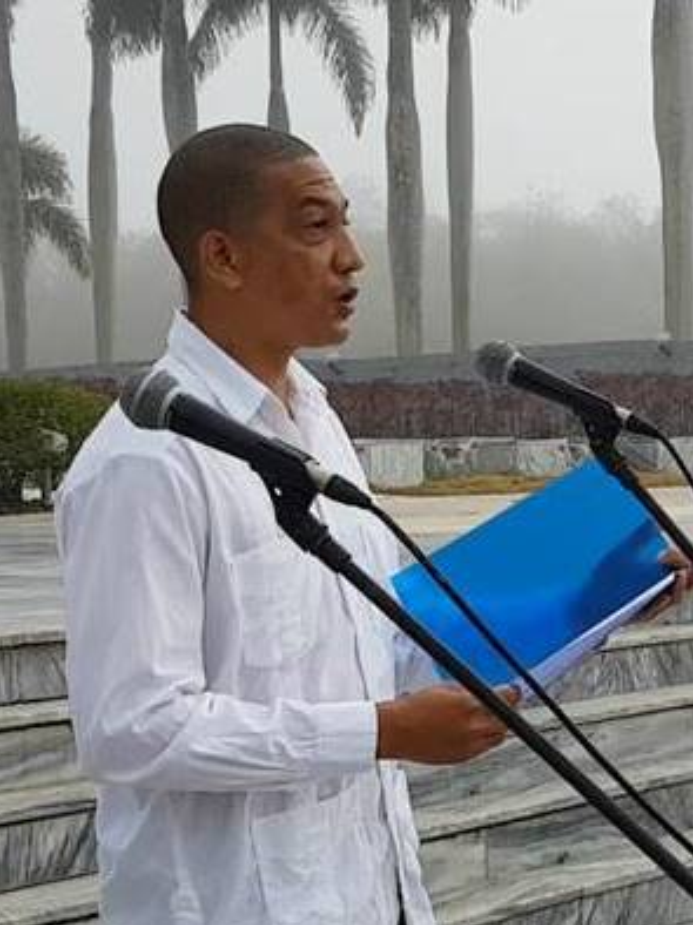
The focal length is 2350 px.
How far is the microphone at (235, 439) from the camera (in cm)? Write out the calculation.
Edges: (137, 375), (367, 508)
Physical size parallel to the image plane ≈ 23.2 cm
Size in the image = √((367 − 137)² + (508 − 375)²) = 266 px
Distance = focal length × physical size ÷ size in the image = 2350 × 23.2 ÷ 266 = 205.0 cm
